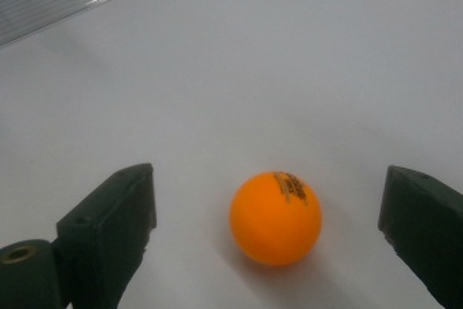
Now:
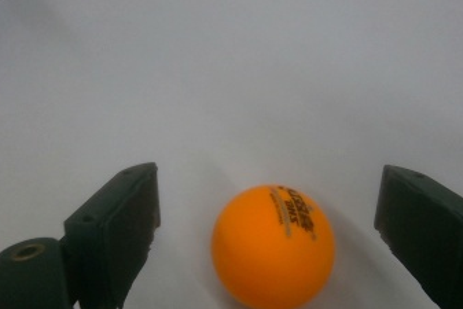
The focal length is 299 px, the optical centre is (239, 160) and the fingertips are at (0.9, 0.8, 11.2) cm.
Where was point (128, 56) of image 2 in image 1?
[147, 80]
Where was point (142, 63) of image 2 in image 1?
[159, 86]
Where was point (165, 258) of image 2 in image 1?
[181, 243]
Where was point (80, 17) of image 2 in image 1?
[105, 48]
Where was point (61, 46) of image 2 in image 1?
[89, 72]
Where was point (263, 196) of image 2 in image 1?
[268, 177]
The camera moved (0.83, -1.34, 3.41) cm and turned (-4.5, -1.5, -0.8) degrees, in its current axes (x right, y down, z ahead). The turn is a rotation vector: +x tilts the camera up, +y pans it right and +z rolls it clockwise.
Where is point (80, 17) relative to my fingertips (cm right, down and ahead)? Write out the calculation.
Same point in image 1: (105, 48)
Lens distortion: small
Without the rotation = (105, 48) rotated by (4.5, 1.5, 0.8) degrees = (112, 20)
Parallax in x = 112 - 80 = 32 px
Pixels from centre = 112 - 239 = -127 px
Depth = (focal length * move right - pixels from centre * move ahead) / parallax = (299 * 0.83 - (-127) * 3.41) / 32 = (248.17 - (-433.07)) / 32 = 681.24 / 32 = 21.3 cm
Right of the camera = (x - centre x) * depth / focal length = (80 - 239) * 21.3 / 299 = -11.3 cm
Down from the camera = (y - centre y) * depth / focal length = (17 - 160) * 21.3 / 299 = -10.2 cm
From the fingertips = (right, down, depth) - fingertips = (-11.3, -10.2, 21.3) - (0.9, 0.8, 11.2) = (-12.2, -11.0, 10.1) cm
Would the fingertips close on that exact spot? no
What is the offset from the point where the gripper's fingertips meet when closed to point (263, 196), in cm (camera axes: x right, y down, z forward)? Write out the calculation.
Same point in image 1: (268, 177)
Lens distortion: small
Without the rotation = (268, 177) rotated by (4.5, 1.5, 0.8) degrees = (276, 154)
Parallax in y = 154 - 196 = -42 px
Pixels from centre = 154 - 160 = -6 px
Depth = (focal length * move down - pixels from centre * move ahead) / parallax = (299 * (-1.34) - (-6) * 3.41) / (-42) = (-400.66 - (-20.46)) / (-42) = -380.2 / (-42) = 9.1 cm
Right of the camera = (x - centre x) * depth / focal length = (263 - 239) * 9.1 / 299 = 0.7 cm
Down from the camera = (y - centre y) * depth / focal length = (196 - 160) * 9.1 / 299 = 1.1 cm
From the fingertips = (right, down, depth) - fingertips = (0.7, 1.1, 9.1) - (0.9, 0.8, 11.2) = (-0.2, 0.3, -2.1) cm
Would the fingertips close on that exact spot? yes
